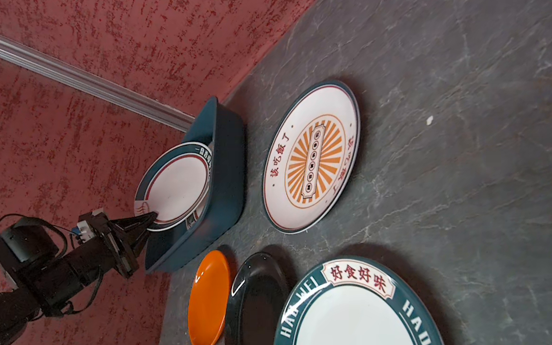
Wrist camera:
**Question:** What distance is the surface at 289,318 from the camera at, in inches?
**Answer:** The range from the camera to the surface at 289,318 is 12.8 inches.

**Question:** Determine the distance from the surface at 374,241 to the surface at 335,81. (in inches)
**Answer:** The real-world distance between the surface at 374,241 and the surface at 335,81 is approximately 7.3 inches.

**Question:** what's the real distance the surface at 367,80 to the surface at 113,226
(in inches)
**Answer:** The Euclidean distance from the surface at 367,80 to the surface at 113,226 measures 17.1 inches.

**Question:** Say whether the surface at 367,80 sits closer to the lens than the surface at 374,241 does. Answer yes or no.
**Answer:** no

